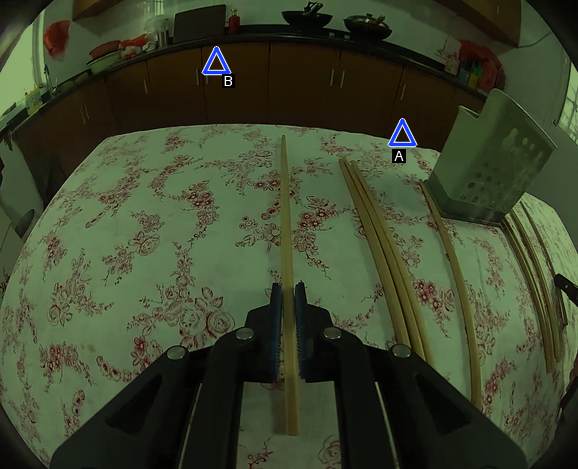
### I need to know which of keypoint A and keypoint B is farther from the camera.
Keypoint A

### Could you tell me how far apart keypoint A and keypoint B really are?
49.0 in

